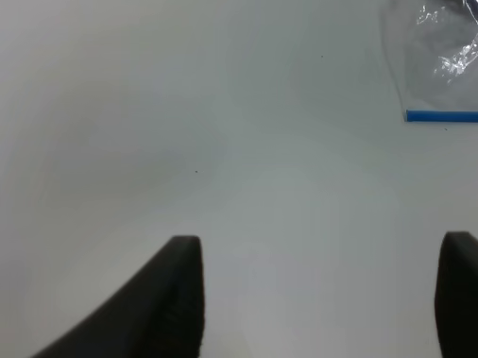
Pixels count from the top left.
If the image were flipped top to bottom before planning, on which side, right or left, would the bag at (x=469, y=62) appear?
Right.
If the wrist turned the camera toward the bag at (x=469, y=62), would it be turning left or right?
Right.
